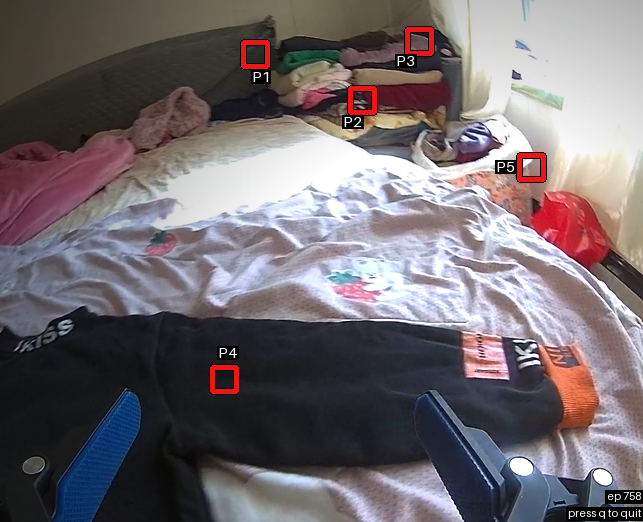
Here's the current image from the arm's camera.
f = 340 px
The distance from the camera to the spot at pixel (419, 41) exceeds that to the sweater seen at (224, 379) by 1.30 m.
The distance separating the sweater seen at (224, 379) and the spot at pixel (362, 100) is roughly 1.59 m.
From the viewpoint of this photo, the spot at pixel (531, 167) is 1.37 m away.
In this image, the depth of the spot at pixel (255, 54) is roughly 1.75 m.
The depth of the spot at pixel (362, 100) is 1.54 m.
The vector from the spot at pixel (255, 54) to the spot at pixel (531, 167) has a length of 1.62 m.
